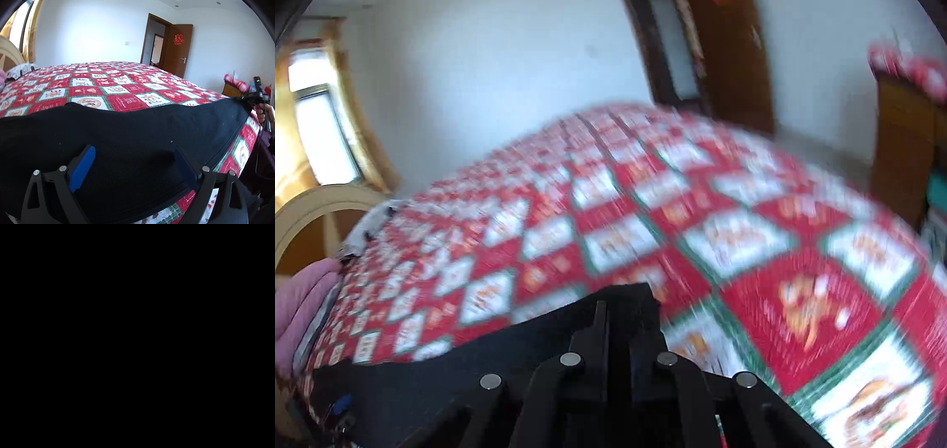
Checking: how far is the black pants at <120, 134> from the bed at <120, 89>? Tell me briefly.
Somewhere around 22.8 cm.
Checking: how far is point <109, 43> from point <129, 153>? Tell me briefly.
Somewhere around 242.3 cm.
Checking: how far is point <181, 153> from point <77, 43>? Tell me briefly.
Somewhere around 237.6 cm.
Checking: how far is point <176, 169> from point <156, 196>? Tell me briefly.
Somewhere around 4.2 cm.
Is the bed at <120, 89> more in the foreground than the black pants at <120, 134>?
no
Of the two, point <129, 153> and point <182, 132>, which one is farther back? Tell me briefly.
I'd go with point <182, 132>.
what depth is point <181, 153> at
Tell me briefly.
Roughly 9.0 cm.
